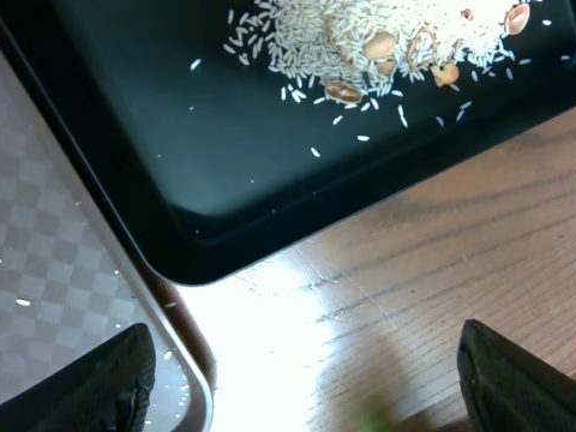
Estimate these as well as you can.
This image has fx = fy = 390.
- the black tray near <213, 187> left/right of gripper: left
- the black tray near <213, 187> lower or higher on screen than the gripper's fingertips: higher
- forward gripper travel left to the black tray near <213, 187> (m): 0.130
